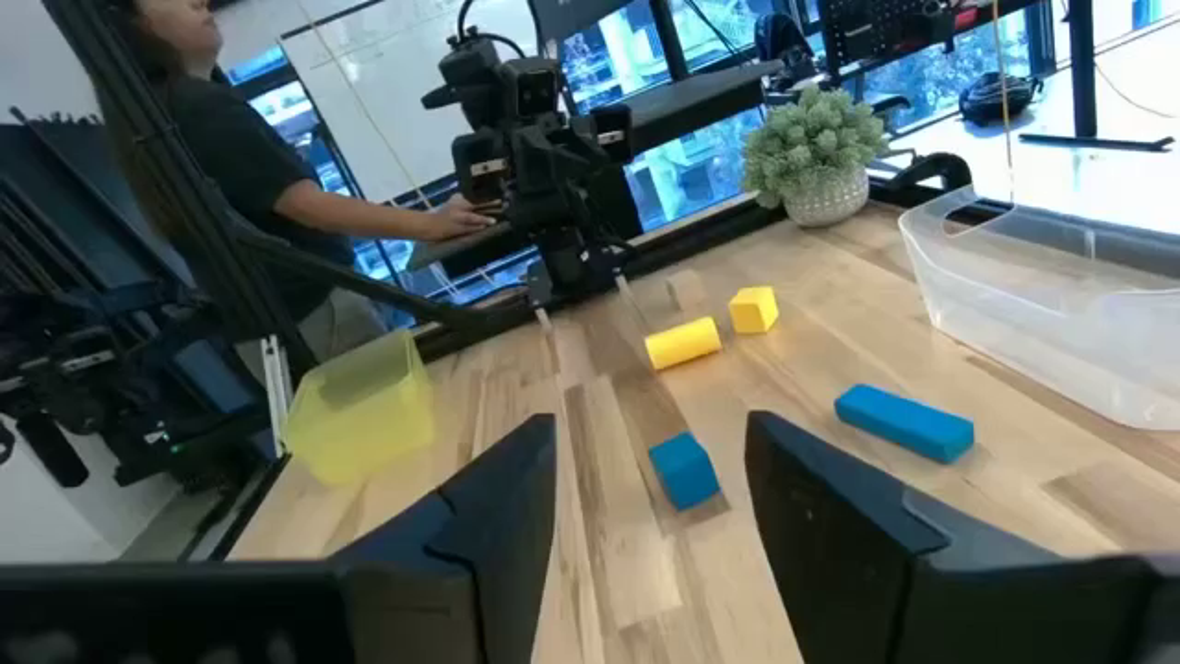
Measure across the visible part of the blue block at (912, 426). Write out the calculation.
Real size ≈ 7.7 cm
Opposite edges: (837, 400), (969, 446)
Size in the image = √((969 - 837)² + (446 - 400)²) = 140 px
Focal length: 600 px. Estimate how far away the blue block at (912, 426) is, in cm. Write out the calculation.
Depth = focal length · real size / size in the image = 600 · 7.7 / 140 = 33.0 cm
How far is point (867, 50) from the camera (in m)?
2.219
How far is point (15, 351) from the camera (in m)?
0.700
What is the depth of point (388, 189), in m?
3.127
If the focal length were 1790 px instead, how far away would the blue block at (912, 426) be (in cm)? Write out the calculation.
Depth = focal length · real size / size in the image = 1790 · 7.7 / 140 = 98.5 cm
